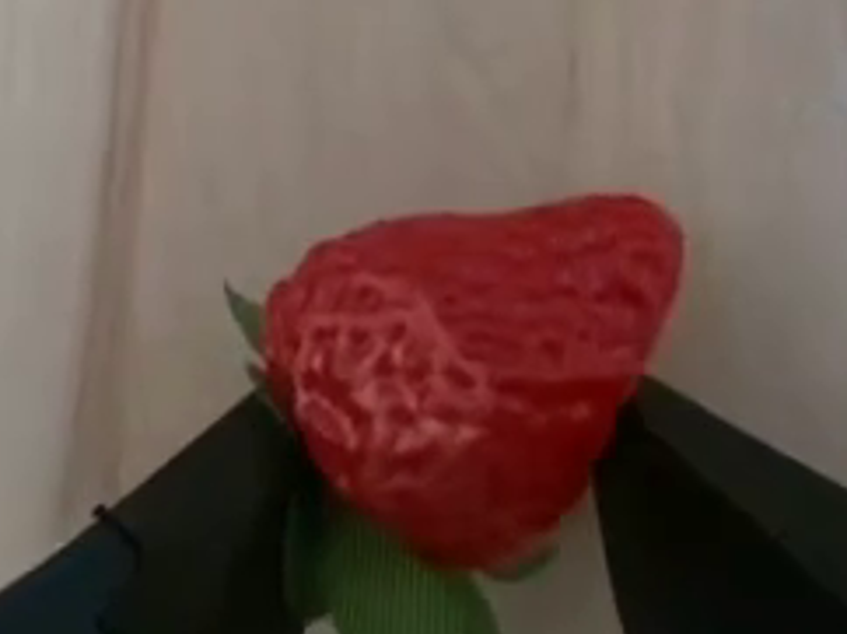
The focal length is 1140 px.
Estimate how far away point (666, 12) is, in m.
0.12
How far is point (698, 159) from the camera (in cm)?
11.3
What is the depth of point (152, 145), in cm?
12.7
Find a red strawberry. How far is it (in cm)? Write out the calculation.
Location: (463, 327)
Opposite edges: (463, 214), (502, 566)
Span in the image = √((502 − 463)² + (566 − 214)²) = 354 px
True span ≈ 2.9 cm
Depth = focal length × true span / span in the image = 1140 × 2.9 / 354 = 9.3 cm
